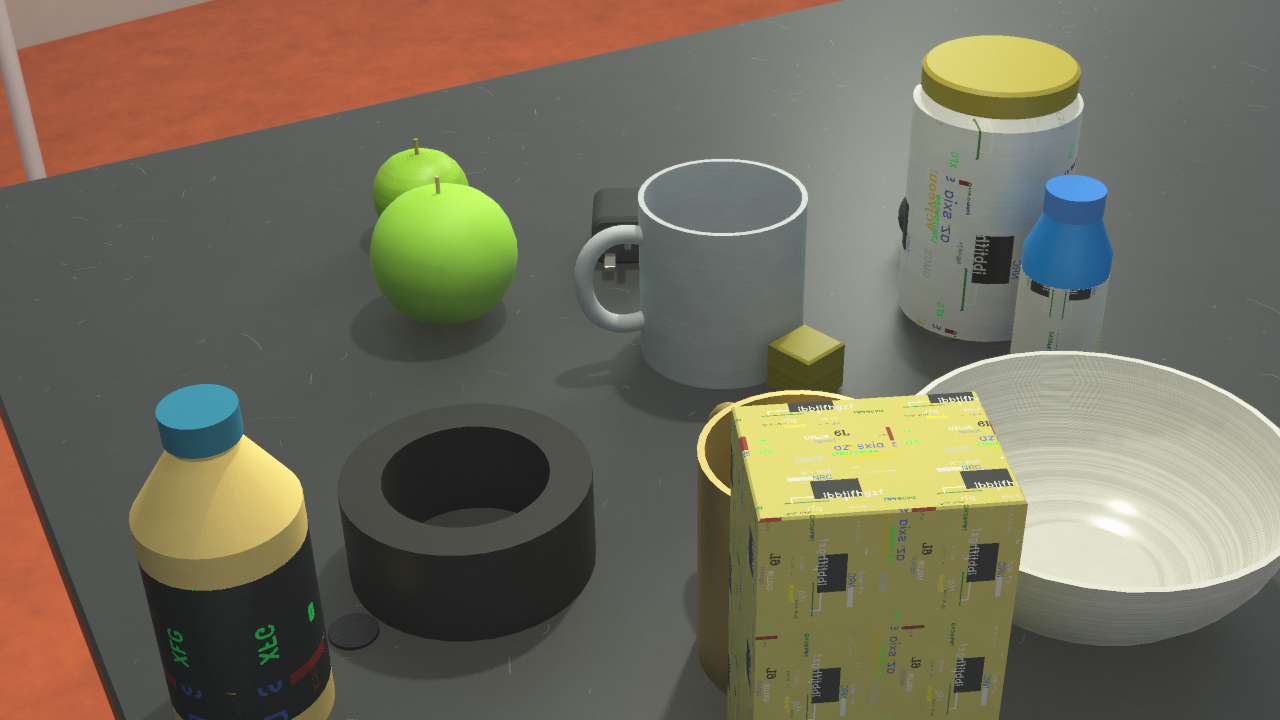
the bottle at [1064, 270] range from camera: 81.9 cm
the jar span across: 7.3 cm
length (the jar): 16.7 cm
